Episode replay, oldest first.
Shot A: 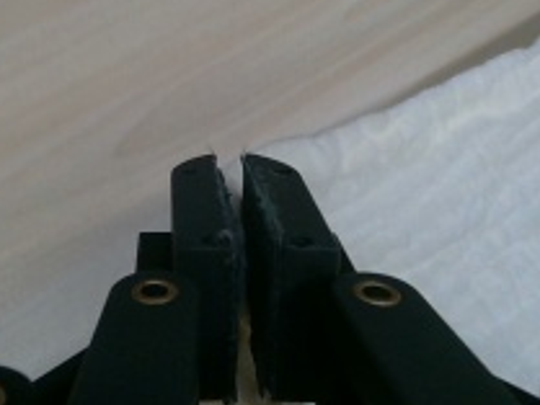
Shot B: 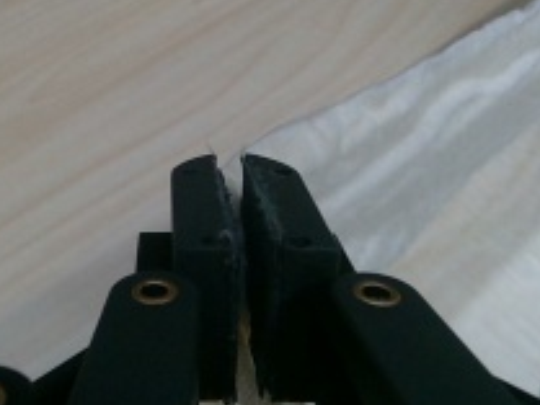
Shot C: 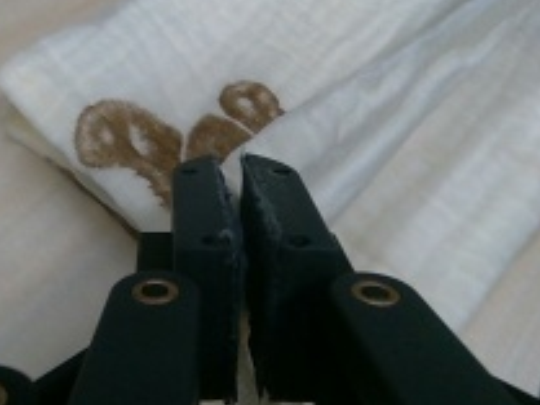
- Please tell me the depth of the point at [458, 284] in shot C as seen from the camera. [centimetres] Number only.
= 16.7
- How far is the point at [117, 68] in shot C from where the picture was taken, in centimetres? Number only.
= 17.1
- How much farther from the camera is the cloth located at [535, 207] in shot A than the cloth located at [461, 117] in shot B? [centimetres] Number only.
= 3.2
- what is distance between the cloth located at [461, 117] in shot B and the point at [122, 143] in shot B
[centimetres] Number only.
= 14.0
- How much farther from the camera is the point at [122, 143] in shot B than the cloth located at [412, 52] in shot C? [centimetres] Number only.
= 4.9
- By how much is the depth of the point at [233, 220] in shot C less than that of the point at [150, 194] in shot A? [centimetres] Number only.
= 7.4
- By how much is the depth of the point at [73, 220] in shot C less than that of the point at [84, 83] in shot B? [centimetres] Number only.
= 9.6
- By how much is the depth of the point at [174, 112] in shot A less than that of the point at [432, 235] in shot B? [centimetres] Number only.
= 4.8
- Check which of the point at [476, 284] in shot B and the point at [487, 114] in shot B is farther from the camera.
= point at [476, 284] in shot B
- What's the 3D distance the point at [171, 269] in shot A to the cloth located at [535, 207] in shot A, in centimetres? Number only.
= 13.5
